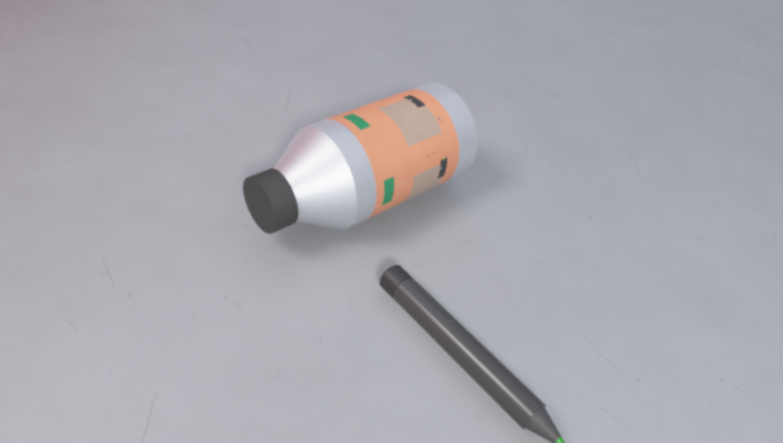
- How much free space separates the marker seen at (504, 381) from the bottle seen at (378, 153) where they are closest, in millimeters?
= 31
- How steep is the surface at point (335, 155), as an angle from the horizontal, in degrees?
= 40
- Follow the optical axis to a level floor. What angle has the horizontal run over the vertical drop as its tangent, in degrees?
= 47
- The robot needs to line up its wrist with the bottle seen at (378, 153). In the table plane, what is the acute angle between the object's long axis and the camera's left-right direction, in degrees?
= 41
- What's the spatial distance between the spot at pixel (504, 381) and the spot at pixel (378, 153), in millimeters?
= 125
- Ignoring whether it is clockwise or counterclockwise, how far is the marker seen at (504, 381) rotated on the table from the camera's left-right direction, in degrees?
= 50
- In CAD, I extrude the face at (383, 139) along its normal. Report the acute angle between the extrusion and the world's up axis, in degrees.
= 30
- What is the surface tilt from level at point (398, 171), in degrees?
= 66
